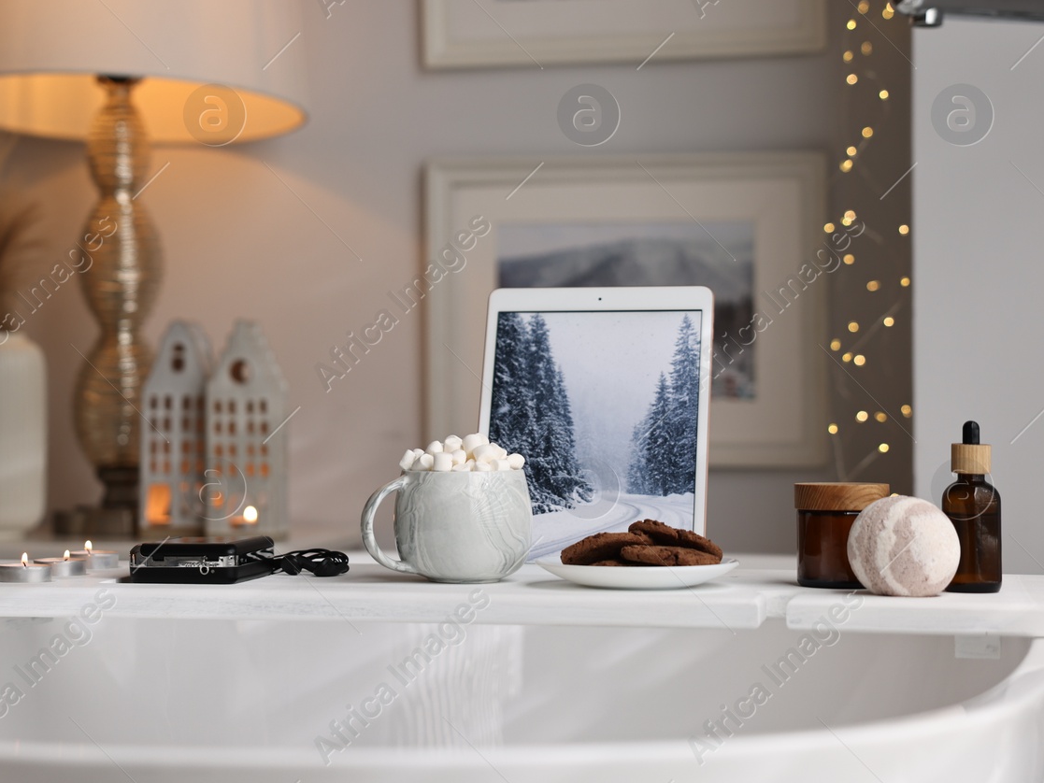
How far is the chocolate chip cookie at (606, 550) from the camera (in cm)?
105.0
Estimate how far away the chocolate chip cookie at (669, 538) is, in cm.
105.8
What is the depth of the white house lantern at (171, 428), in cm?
183.4
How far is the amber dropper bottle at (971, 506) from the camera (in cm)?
101.0
